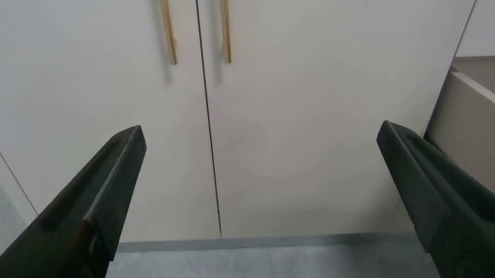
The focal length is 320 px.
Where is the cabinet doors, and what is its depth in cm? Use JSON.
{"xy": [298, 114], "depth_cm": 55.7}
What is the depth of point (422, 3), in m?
0.45
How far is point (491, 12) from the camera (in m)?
0.46
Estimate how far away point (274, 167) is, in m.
0.64
